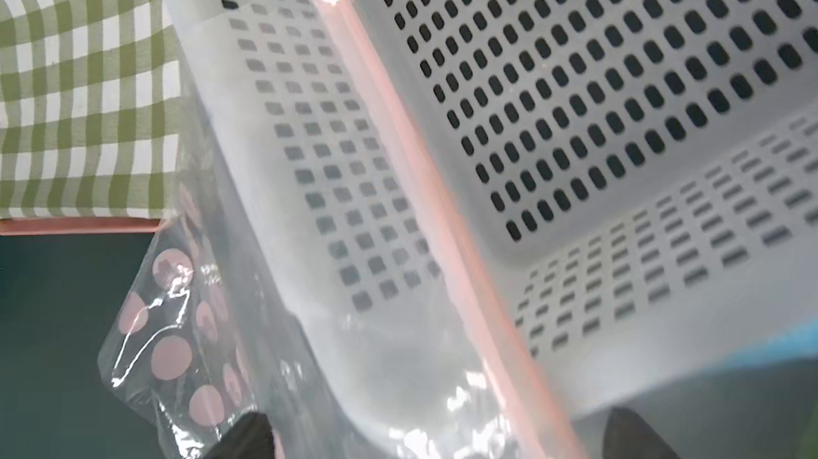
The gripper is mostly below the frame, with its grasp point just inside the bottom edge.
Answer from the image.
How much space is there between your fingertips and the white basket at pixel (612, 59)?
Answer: That's about 176 millimeters.
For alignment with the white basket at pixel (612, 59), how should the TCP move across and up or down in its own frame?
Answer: It's 82 millimeters right and 38 millimeters up in the gripper's frame.
